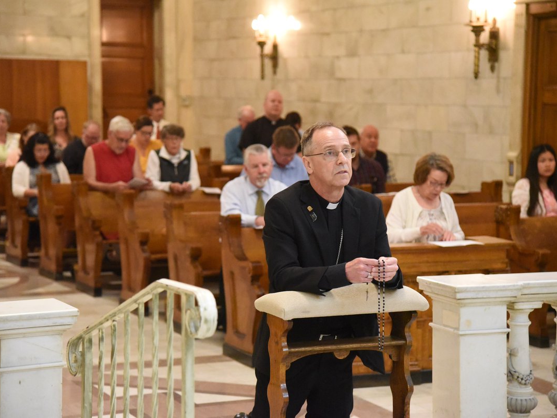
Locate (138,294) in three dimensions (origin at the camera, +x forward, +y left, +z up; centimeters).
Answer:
(306, 48, -29)

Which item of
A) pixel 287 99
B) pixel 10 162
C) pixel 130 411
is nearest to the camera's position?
pixel 130 411

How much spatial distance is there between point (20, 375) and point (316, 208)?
46.4 inches

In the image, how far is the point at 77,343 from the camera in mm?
3655

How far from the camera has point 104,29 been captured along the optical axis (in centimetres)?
1487

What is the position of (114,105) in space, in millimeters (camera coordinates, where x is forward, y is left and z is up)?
(14961, 2754, 1739)

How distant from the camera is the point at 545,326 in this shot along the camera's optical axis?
6277mm

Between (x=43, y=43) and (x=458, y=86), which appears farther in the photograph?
(x=43, y=43)

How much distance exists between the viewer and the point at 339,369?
3140 millimetres

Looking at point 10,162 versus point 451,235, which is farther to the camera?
point 10,162

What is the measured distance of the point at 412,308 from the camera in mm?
3042

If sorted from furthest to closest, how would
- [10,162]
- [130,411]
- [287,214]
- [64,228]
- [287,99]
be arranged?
[287,99], [10,162], [64,228], [130,411], [287,214]

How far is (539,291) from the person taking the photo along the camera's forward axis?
3.47 metres

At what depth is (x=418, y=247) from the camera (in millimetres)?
5290

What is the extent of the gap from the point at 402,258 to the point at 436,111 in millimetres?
5108

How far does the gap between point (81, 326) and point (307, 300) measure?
4.23 meters

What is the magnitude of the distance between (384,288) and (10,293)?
221 inches

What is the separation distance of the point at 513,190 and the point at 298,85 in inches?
225

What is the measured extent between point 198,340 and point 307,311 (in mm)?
3600

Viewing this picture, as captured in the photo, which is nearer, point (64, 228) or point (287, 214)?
point (287, 214)

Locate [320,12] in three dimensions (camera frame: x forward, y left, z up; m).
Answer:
(11.79, -0.56, 2.60)

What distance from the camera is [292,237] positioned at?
306cm

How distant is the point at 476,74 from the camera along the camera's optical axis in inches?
371
